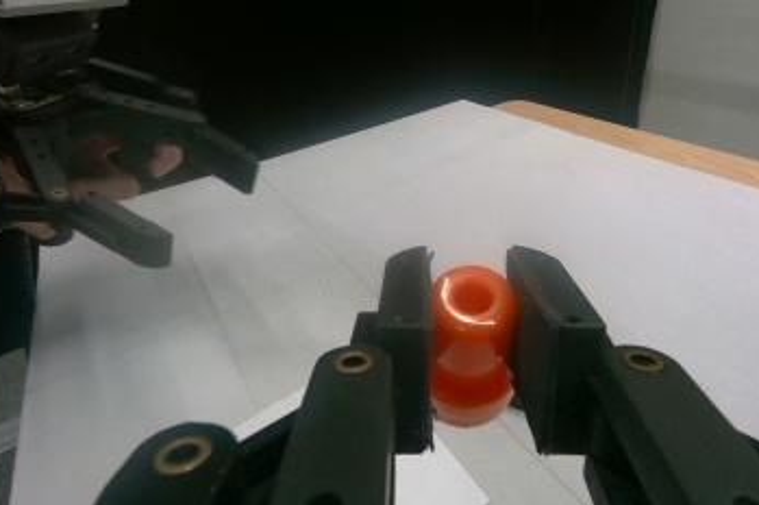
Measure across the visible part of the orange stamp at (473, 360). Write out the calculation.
Physical span ≈ 3.3 cm
Edge pixels: (472, 425), (475, 267)
Span in pixels = √((475 − 472)² + (425 − 267)²) = 158 px
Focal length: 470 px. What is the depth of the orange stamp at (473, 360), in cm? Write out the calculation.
Depth = focal length × physical span ÷ span in pixels = 470 × 3.3 ÷ 158 = 9.8 cm
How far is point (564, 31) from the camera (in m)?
1.317
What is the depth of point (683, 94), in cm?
159.1
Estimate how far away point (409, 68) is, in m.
1.006
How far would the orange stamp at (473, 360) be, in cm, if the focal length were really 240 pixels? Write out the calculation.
Depth = focal length × physical span ÷ span in pixels = 240 × 3.3 ÷ 158 = 5.0 cm
